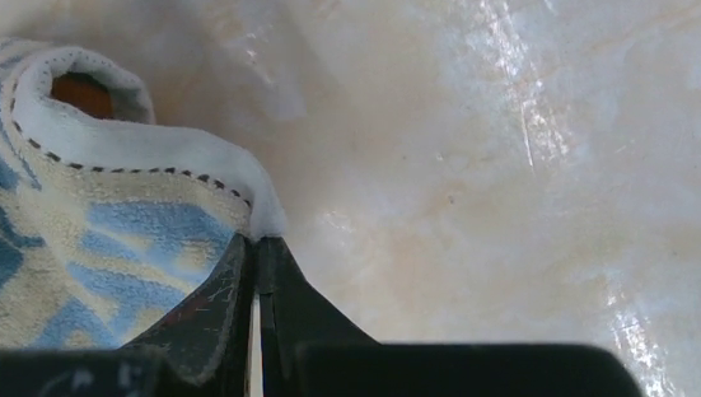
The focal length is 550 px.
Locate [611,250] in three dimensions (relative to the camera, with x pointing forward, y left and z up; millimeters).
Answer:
(182, -79, -15)

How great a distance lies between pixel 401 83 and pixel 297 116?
0.105ft

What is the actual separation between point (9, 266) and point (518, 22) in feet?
0.57

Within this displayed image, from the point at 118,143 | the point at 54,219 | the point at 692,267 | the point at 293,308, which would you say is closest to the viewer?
the point at 293,308

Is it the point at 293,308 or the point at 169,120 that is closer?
the point at 293,308

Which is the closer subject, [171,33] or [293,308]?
[293,308]

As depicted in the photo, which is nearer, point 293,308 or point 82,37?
point 293,308

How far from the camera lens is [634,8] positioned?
0.501 feet

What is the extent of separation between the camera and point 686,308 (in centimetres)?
19.0

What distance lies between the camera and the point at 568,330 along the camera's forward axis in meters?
0.19

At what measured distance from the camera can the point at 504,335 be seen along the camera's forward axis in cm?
19.5

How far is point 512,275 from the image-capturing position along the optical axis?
186 millimetres

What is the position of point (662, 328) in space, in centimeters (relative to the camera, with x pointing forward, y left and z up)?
(19.3, -9.9, -4.2)

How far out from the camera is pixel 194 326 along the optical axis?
84 mm

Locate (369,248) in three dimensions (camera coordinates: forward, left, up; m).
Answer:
(0.182, -0.006, -0.016)

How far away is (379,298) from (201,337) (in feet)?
0.38

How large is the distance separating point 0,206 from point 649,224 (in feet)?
0.67

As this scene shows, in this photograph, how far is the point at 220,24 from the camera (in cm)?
15.3

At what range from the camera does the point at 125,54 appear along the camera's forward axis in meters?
0.16

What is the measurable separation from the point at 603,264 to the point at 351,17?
0.360ft

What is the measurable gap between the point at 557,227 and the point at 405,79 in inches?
2.61

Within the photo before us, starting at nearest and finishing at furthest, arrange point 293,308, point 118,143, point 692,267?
point 293,308 → point 118,143 → point 692,267

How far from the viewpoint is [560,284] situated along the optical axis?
0.19 m
